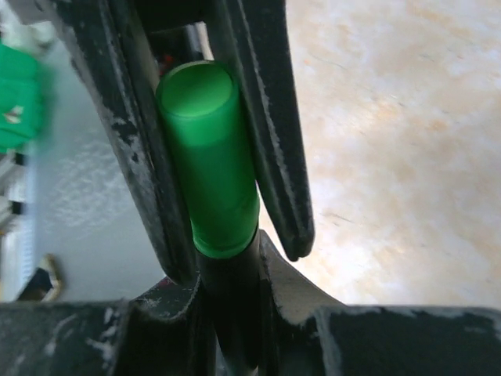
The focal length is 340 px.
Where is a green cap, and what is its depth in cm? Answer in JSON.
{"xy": [198, 88], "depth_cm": 6.1}
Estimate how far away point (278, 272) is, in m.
0.094
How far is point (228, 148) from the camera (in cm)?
6.3
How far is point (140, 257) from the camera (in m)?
0.468
